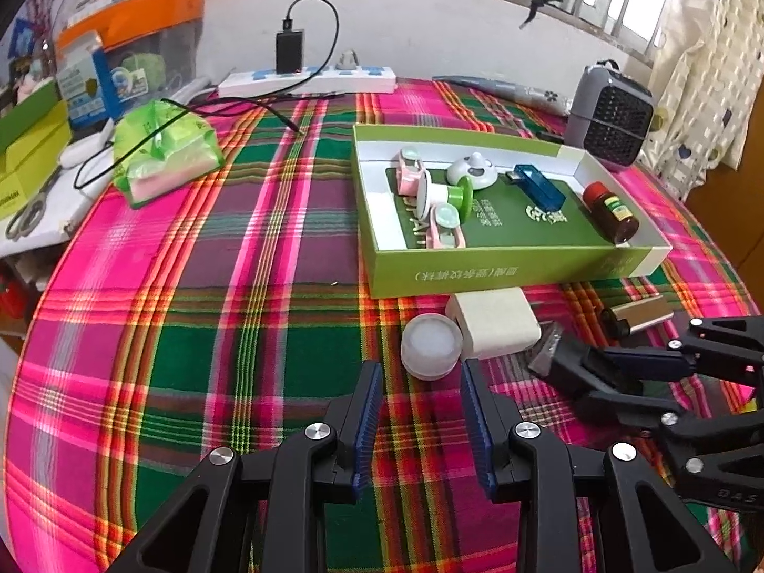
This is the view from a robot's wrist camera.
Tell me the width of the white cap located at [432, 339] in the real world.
That'd be about 2.6 centimetres.
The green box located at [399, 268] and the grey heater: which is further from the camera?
The grey heater, by depth.
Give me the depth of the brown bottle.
Depth: 23.0 centimetres.
